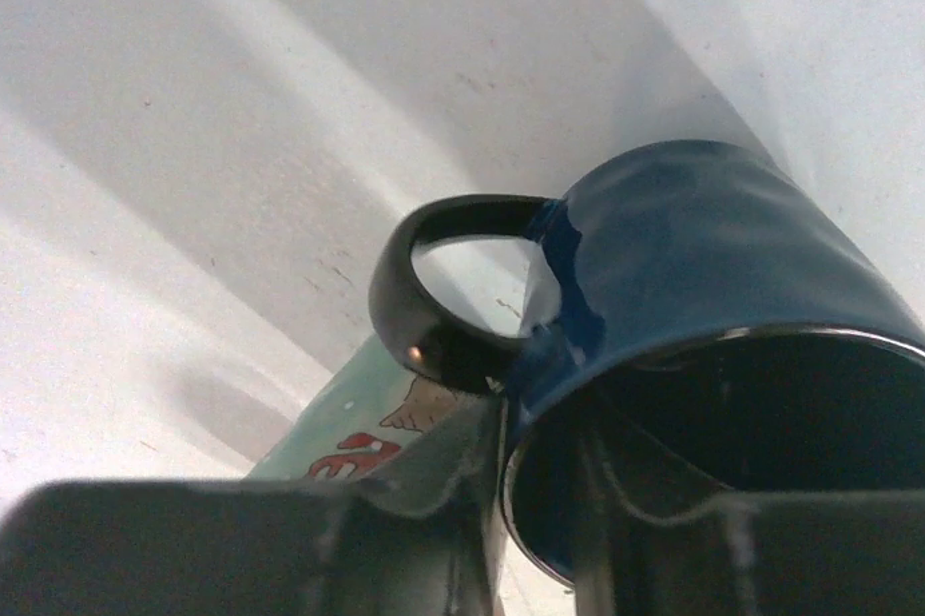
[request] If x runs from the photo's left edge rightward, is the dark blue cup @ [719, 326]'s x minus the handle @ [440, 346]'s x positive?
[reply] yes
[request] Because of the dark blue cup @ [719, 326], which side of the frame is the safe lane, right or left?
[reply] left
